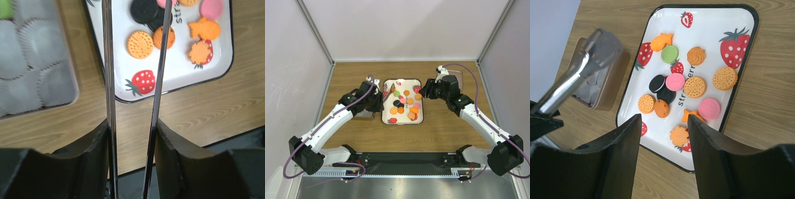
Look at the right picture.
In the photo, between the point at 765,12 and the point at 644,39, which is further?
the point at 644,39

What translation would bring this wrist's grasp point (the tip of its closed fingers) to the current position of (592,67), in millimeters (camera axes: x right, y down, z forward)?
(-117, -70, 116)

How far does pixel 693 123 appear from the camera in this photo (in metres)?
0.126

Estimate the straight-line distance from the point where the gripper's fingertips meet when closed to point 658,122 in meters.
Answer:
0.239

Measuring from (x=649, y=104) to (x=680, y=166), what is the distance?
15.7 cm

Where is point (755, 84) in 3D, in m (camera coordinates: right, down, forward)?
(0.170, -0.029, 0.301)

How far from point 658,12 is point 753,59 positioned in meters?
0.262

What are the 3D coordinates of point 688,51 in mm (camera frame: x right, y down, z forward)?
(55, -110, 364)

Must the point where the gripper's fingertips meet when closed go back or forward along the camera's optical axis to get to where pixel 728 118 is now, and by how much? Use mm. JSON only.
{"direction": "forward", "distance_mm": 164}

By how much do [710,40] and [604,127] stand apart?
0.370 meters

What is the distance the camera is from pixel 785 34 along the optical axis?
28.8 cm

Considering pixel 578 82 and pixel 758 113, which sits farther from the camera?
pixel 758 113

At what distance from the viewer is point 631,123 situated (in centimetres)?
11.7

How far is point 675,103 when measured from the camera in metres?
0.371

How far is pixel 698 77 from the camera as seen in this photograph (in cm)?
34.1

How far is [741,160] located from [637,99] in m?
0.391

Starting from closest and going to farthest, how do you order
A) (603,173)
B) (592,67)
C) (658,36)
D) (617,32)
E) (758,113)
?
(603,173) → (592,67) → (758,113) → (658,36) → (617,32)

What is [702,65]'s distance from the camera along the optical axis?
352 millimetres

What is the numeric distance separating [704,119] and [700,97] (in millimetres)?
48

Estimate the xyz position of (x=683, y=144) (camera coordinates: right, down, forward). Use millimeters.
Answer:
(40, 91, 336)

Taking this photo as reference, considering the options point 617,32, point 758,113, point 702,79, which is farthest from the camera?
point 617,32

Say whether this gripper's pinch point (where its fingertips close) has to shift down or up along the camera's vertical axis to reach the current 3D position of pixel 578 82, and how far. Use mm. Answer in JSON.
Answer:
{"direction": "up", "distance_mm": 46}

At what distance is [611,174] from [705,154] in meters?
0.048

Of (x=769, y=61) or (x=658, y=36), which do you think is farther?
(x=658, y=36)

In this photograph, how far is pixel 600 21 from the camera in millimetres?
552

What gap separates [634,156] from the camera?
11.6cm

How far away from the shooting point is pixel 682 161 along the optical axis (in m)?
0.337
